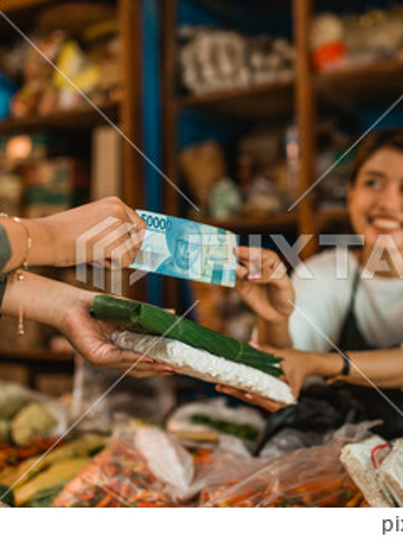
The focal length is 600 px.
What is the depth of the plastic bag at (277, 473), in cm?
103.1
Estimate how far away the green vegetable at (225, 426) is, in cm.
136.8
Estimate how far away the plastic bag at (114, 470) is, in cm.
110.9
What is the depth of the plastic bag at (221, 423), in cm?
139.9
